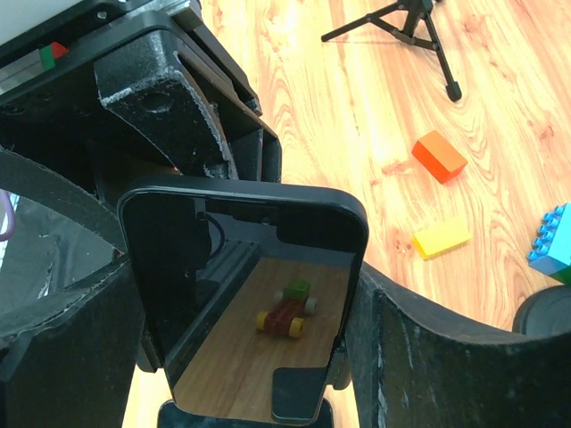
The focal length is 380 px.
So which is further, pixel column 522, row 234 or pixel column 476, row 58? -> Pixel column 476, row 58.
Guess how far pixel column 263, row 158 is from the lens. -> It's roughly 17.6 cm from the lens.
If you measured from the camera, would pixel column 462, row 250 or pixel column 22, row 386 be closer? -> Pixel column 22, row 386 is closer to the camera.
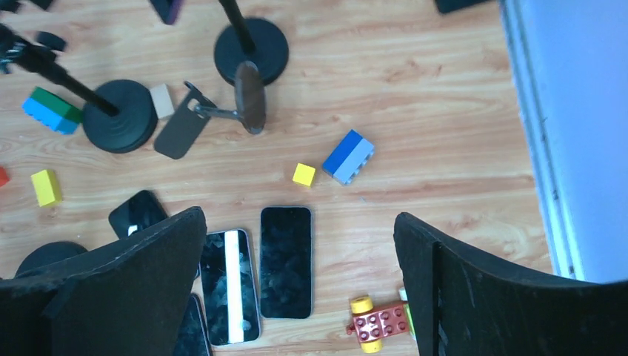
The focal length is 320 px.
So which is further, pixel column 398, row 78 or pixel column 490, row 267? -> Pixel column 398, row 78.
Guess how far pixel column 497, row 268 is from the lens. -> It's roughly 7.6 cm from the lens.
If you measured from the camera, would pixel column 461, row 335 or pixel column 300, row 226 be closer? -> Pixel column 461, row 335 is closer to the camera.
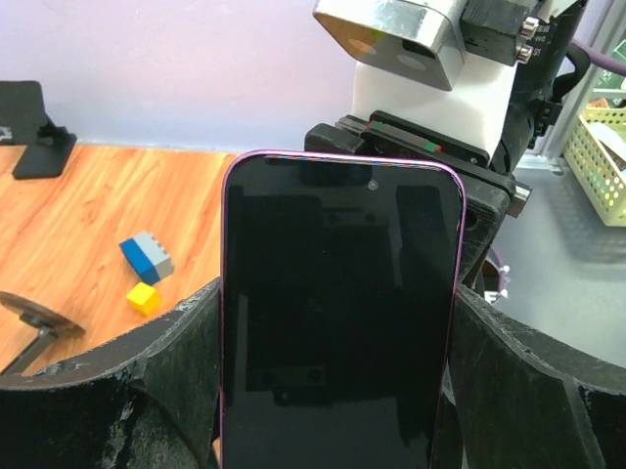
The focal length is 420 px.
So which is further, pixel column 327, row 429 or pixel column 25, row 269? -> Pixel column 25, row 269.
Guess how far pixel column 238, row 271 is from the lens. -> It's roughly 12.1 cm from the lens.
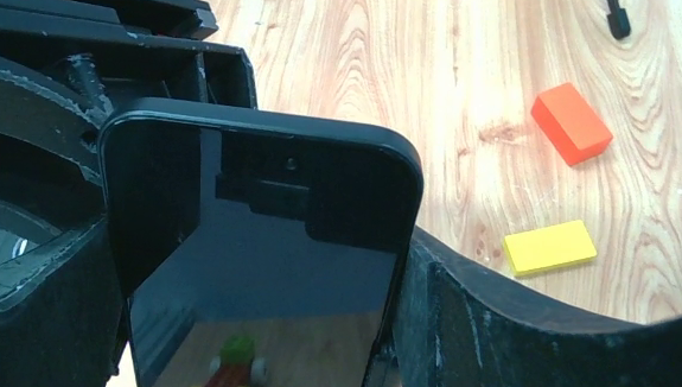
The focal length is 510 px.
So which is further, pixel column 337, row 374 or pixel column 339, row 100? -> Pixel column 339, row 100.
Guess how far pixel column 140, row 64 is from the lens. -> It's roughly 13.4 cm from the lens.
